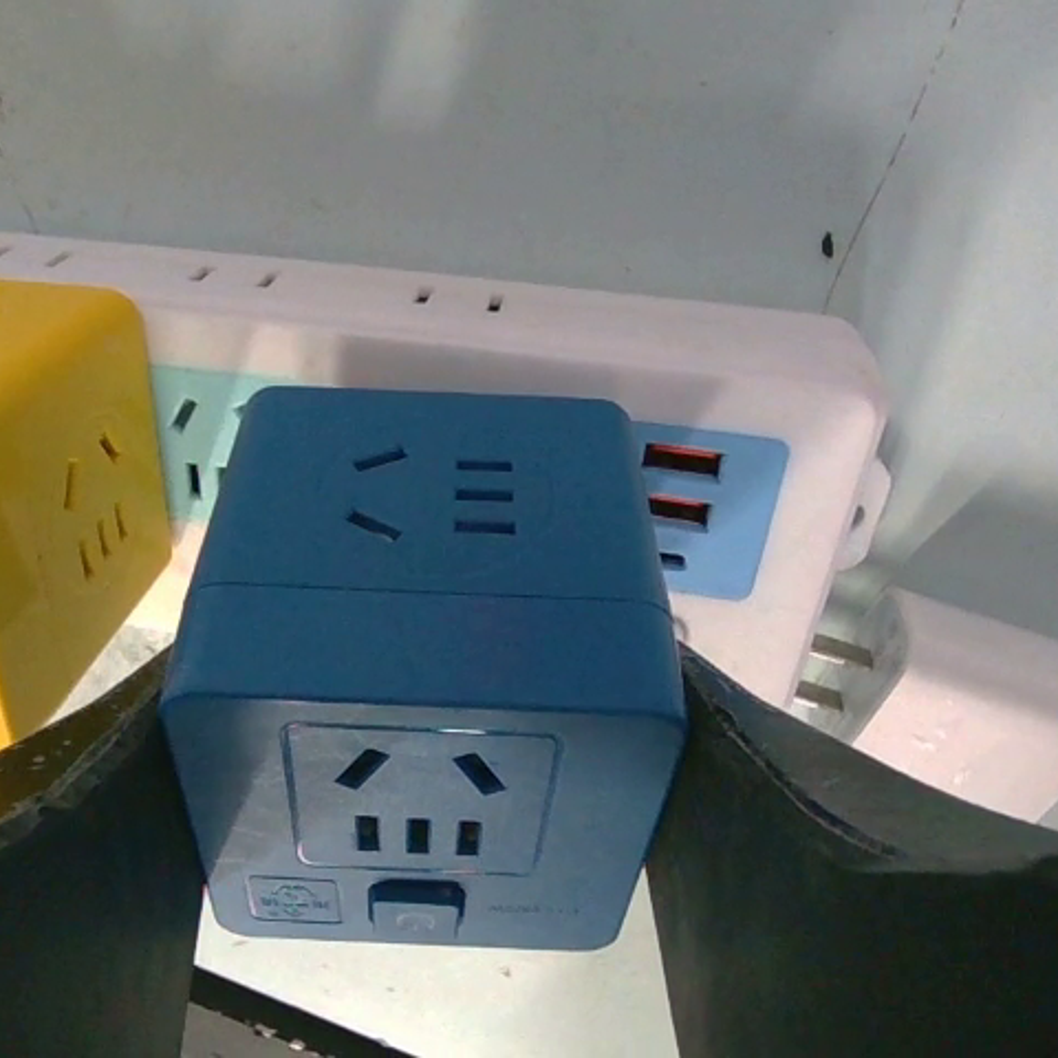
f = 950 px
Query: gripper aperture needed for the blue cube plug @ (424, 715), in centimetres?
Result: 5.4cm.
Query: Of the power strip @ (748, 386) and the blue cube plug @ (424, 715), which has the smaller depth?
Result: The blue cube plug.
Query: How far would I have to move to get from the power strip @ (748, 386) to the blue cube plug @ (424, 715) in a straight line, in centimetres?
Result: 8.5cm.
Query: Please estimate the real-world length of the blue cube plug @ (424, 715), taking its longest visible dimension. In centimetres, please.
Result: 7.6cm.
